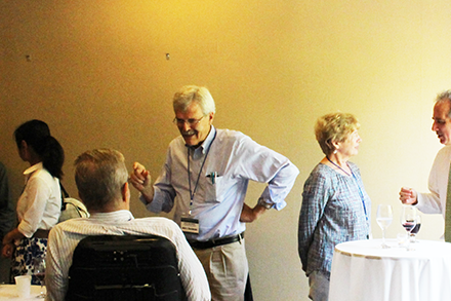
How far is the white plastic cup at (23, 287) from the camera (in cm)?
337.5
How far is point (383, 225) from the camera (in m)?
3.31
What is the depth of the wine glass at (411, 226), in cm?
310.2
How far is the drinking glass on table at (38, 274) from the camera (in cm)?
388.5
